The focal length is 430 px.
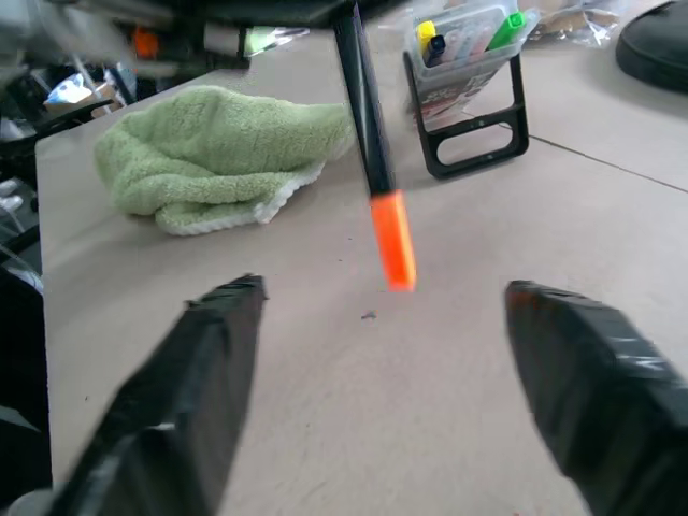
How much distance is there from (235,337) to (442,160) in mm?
261

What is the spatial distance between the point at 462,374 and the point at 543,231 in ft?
0.344

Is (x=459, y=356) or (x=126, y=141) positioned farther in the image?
(x=126, y=141)

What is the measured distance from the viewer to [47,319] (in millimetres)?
288

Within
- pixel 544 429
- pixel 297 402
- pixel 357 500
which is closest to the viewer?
pixel 544 429

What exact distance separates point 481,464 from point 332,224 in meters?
0.176

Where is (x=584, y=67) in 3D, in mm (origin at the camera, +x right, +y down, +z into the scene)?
(217, -169, 372)

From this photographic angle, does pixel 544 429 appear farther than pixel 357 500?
No

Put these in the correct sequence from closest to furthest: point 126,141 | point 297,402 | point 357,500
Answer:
point 357,500 < point 297,402 < point 126,141

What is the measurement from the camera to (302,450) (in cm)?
18.5

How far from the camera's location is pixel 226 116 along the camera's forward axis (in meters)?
0.305

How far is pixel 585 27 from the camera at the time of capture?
1.324 feet

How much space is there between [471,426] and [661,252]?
13.8 cm

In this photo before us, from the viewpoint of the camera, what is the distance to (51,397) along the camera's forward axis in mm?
239

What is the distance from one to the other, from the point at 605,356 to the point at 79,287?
33.4 cm

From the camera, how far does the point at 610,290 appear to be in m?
0.206

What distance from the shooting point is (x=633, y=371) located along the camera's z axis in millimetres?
62

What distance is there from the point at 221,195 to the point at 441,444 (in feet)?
0.703

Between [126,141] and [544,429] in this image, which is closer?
[544,429]

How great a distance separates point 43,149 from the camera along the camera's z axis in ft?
1.718

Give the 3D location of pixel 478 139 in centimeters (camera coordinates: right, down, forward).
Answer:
(10.5, -8.9, 31.9)

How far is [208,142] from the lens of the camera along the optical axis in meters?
0.312

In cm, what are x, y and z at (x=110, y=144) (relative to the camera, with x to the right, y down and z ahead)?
(-19.0, -9.3, 34.6)
